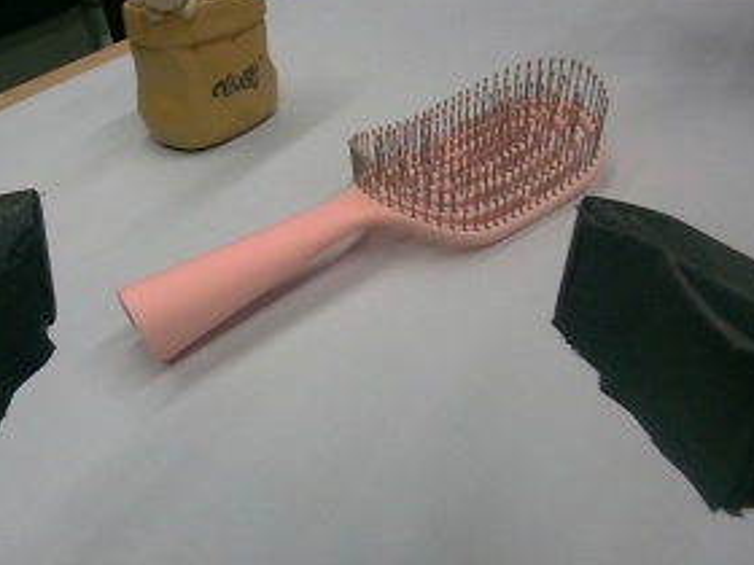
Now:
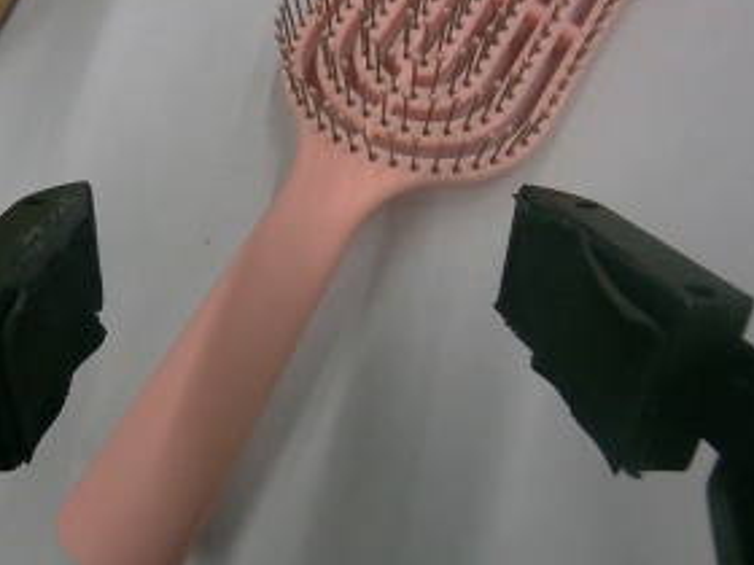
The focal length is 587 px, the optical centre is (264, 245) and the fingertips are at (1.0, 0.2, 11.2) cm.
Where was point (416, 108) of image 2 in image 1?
[413, 198]
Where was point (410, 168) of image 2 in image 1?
[410, 215]
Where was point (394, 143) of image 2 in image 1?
[401, 204]
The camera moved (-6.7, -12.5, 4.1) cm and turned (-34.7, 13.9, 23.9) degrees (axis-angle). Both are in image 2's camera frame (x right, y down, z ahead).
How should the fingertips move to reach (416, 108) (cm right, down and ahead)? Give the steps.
Same point in image 1: (413, 198)
Lens distortion: small
Corrected for the turn = (413, 198) rotated by (34.7, -13.9, -23.9) degrees = (159, -264)
Parallax in y = -264 - 108 = -372 px
Pixels from centre = -264 - 245 = -509 px
Depth = (focal length * move down - pixels from centre * move ahead) / parallax = (587 * (-12.5) - (-509) * 4.1) / (-372) = (-7337.5 - (-2086.9)) / (-372) = -5250.6 / (-372) = 14.1 cm
Right of the camera = (x - centre x) * depth / focal length = (416 - 264) * 14.1 / 587 = 3.7 cm
Down from the camera = (y - centre y) * depth / focal length = (108 - 245) * 14.1 / 587 = -3.3 cm
From the fingertips = (right, down, depth) - fingertips = (3.7, -3.3, 14.1) - (1.0, 0.2, 11.2) = (2.7, -3.5, 2.9) cm
Between the fingers? no
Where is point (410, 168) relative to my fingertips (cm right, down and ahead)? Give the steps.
Same point in image 1: (410, 215)
Lens distortion: small
Corrected for the turn = (410, 215) rotated by (34.7, -13.9, -23.9) degrees = (165, -235)
Parallax in y = -235 - 168 = -403 px
Pixels from centre = -235 - 245 = -480 px
Depth = (focal length * move down - pixels from centre * move ahead) / parallax = (587 * (-12.5) - (-480) * 4.1) / (-403) = (-7337.5 - (-1968)) / (-403) = -5369.5 / (-403) = 13.3 cm
Right of the camera = (x - centre x) * depth / focal length = (410 - 264) * 13.3 / 587 = 3.3 cm
Down from the camera = (y - centre y) * depth / focal length = (168 - 245) * 13.3 / 587 = -1.7 cm
From the fingertips = (right, down, depth) - fingertips = (3.3, -1.7, 13.3) - (1.0, 0.2, 11.2) = (2.3, -1.9, 2.1) cm
Between the fingers? no
